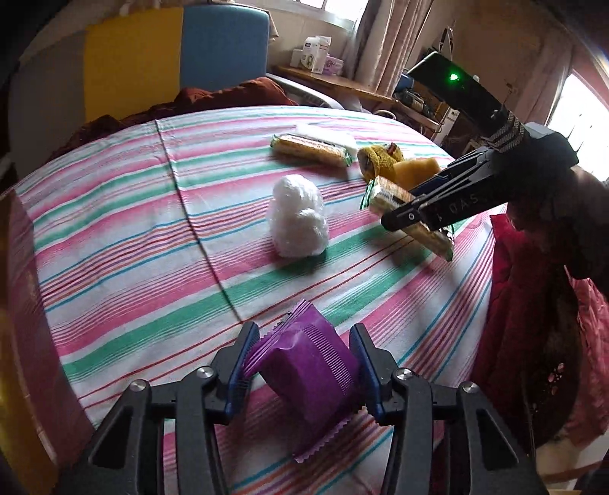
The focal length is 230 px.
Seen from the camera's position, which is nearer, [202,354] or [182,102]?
[202,354]

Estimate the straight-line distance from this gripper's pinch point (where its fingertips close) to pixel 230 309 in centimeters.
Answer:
4.5

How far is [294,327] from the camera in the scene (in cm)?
9.7

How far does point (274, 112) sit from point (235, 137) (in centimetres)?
16.7

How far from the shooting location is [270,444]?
0.308 ft

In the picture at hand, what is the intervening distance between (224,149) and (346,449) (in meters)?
0.320

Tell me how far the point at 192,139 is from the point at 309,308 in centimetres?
28.9

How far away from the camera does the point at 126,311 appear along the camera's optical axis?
0.377 feet

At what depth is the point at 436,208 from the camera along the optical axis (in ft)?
0.452

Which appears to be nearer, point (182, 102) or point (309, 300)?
point (309, 300)

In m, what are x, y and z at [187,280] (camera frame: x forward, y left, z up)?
(0.140, 0.076, -0.009)

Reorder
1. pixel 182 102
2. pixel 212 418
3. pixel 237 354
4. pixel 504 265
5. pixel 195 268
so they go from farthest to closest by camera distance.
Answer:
pixel 182 102
pixel 504 265
pixel 195 268
pixel 237 354
pixel 212 418

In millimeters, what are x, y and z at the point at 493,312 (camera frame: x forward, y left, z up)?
(168, -186, -45)

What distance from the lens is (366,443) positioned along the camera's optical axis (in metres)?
0.102

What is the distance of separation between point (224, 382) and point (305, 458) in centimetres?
5.5

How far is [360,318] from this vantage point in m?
0.154

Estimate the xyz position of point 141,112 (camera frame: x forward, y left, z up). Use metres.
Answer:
(0.531, 0.564, 0.535)

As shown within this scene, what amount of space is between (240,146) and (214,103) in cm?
33.2

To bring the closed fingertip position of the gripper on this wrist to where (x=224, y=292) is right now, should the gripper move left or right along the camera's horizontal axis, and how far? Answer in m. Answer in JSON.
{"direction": "left", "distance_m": 0.050}

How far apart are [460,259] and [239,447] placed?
27.7cm

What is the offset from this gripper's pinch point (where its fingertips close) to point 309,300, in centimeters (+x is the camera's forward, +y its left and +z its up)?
(2.3, -0.5, 1.2)

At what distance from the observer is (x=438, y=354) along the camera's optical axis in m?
0.147

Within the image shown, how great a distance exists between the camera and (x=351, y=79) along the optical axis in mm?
1173

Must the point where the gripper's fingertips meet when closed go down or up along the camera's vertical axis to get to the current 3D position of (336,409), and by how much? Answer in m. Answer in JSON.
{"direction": "down", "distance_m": 0.025}

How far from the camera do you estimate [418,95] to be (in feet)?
4.588

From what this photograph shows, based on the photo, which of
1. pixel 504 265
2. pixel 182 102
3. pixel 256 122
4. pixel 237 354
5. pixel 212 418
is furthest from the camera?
pixel 182 102

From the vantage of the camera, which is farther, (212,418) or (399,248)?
(399,248)
